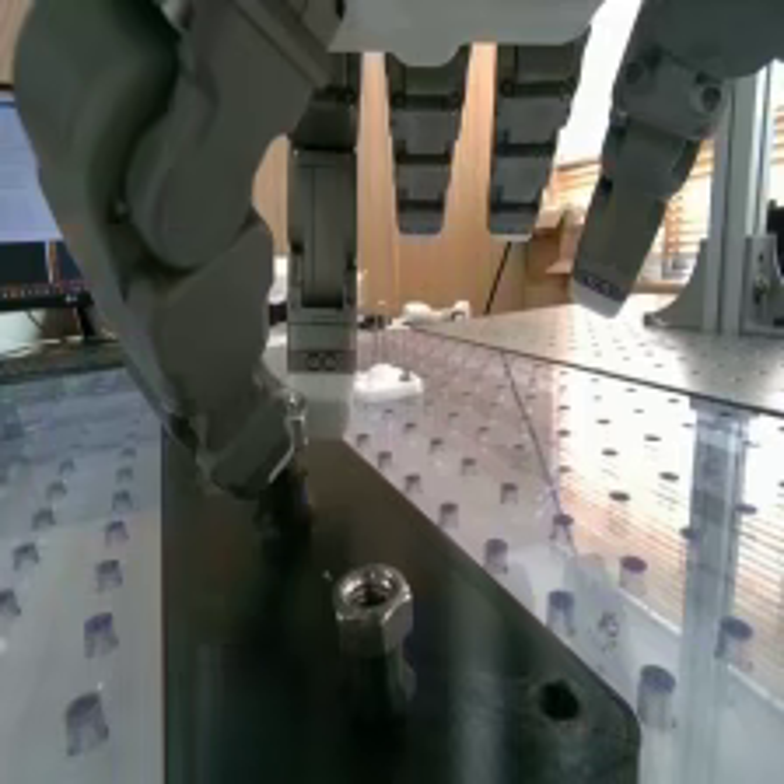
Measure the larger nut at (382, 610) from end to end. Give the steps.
Actual span ≈ 1.2 cm
Opposite edges: (337, 610), (411, 610)
Span in the image = 411 - 337 = 74 px
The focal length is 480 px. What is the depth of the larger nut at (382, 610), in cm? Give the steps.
Depth = focal length · actual span / span in the image = 480 · 1.2 / 74 = 7.8 cm
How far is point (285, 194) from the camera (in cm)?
249.0
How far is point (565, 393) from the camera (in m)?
0.263
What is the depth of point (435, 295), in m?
3.073
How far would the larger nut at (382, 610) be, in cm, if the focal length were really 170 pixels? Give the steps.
Depth = focal length · actual span / span in the image = 170 · 1.2 / 74 = 2.8 cm
